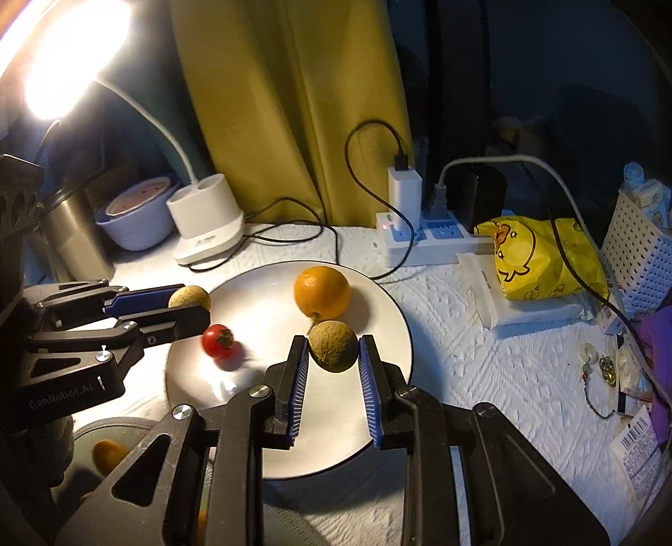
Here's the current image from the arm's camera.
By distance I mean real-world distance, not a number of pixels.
Q1. How much is the distance from the spot at pixel 519,94 to the spot at pixel 442,251? A rough figure will do.
A1. 24 centimeters

Q2. i need the depth for the spot at pixel 187,250
A rough figure will do.
A2. 30 centimeters

Q3. Is the spot at pixel 315,164 at a shallower depth than the spot at pixel 442,251? (Y/N)
A3. N

Q4. Report the depth value at the spot at pixel 386,276. A rough figure will do.
A4. 24 centimeters

Q5. For this image, is the camera closer to the spot at pixel 519,94 or not, when compared with the spot at pixel 130,382? (Y/N)
A5. N

Q6. what depth is the spot at pixel 526,136 at
A rough figure will do.
A6. 24 centimeters

Q7. What distance separates the spot at pixel 386,276 from the spot at pixel 187,250? A rough figure will do.
A7. 25 centimeters

